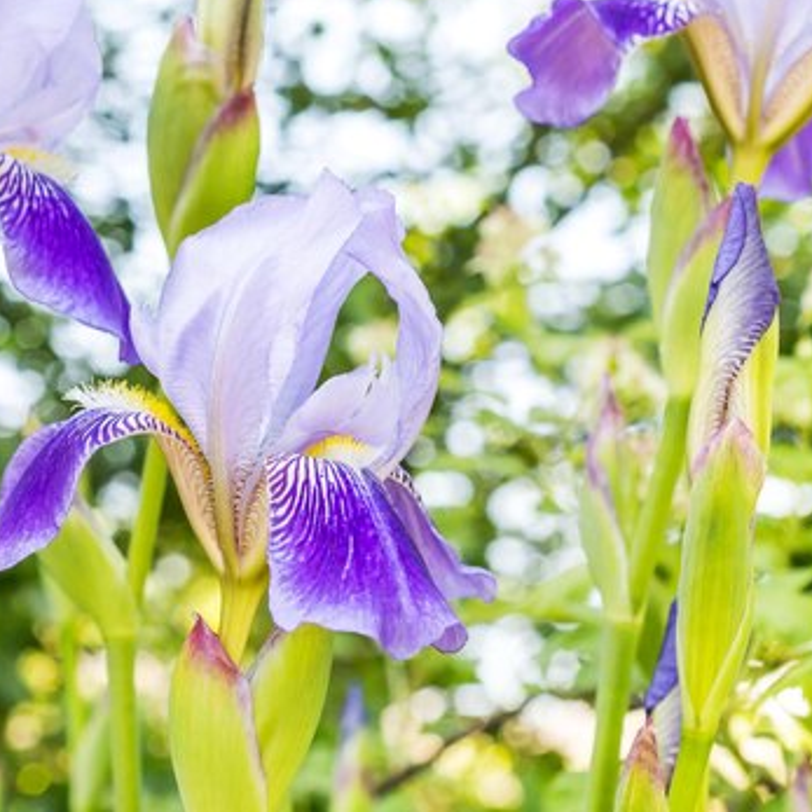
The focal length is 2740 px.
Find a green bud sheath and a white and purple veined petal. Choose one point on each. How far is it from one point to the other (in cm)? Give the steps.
Green bud sheath: at (717, 574), depth: about 45.4 cm
White and purple veined petal: at (57, 478), depth: about 44.2 cm
Offset across the image: about 10.9 cm
Depth offset = 45.4 - 44.2 = 1.2 cm
Straight-line distance = sqrt(offset across the image^2 + depth offset^2) = sqrt(10.9^2 + 1.2^2) = 11.0 cm
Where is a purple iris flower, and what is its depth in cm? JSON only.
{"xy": [274, 424], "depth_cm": 45.0}
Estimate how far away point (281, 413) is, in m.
0.451
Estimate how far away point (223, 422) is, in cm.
45.0
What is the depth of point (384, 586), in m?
0.420
